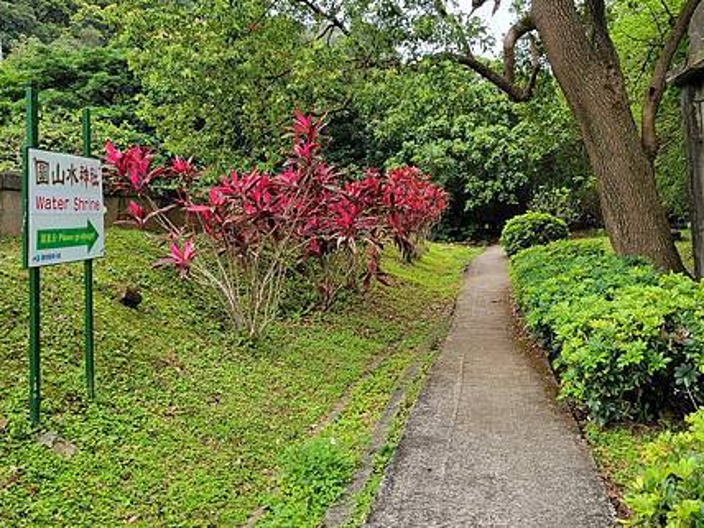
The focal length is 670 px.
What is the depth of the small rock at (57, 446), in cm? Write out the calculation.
Endpoints: (40, 433), (75, 453)
True span ≈ 19.4 cm
Apparent span = √((75 - 40)² + (453 - 433)²) = 40 px
Distance = focal length · true span / apparent span = 670 · 19.4 / 40 = 324.9 cm
